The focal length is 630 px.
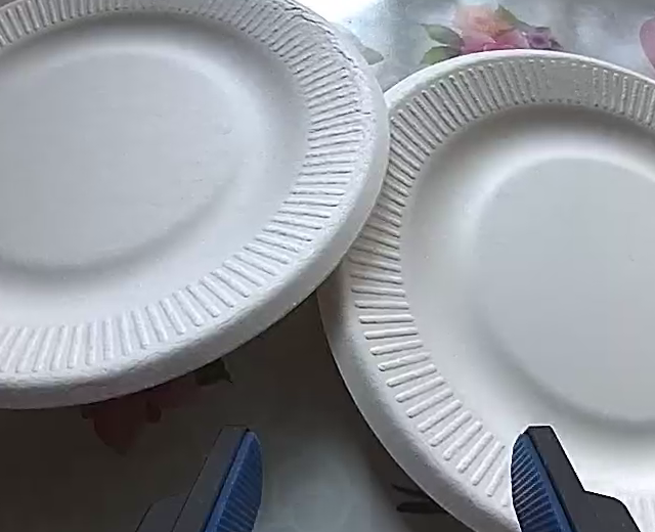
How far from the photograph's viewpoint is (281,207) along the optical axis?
0.538 feet

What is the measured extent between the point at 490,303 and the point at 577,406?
0.121 ft

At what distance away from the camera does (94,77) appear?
19.9 centimetres

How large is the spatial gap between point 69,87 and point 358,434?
0.484 ft

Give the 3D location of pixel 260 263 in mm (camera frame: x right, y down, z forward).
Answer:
(-16, -1, 148)

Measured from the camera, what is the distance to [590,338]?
0.535 ft

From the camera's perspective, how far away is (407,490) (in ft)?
0.463

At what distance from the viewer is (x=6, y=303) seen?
5.75 inches

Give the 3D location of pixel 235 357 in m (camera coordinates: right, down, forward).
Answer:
(-0.023, 0.023, 0.156)

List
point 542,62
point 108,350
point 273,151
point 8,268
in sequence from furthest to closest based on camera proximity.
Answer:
point 542,62, point 273,151, point 8,268, point 108,350

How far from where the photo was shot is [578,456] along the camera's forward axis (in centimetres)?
14.4

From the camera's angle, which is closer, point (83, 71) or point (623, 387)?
point (623, 387)

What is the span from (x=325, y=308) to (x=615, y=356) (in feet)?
0.269

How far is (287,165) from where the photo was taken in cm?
17.7

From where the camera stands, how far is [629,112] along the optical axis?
203 mm

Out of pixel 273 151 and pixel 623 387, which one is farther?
pixel 273 151

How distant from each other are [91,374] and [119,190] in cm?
6.5

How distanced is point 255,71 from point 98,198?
69 millimetres

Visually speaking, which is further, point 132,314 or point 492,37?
point 492,37

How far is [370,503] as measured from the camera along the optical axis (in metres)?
0.139

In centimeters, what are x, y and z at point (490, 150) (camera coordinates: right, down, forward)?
(5.2, -3.8, 19.7)

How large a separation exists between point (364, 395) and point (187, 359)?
1.60 inches

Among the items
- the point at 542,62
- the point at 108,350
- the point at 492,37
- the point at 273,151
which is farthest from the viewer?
the point at 492,37
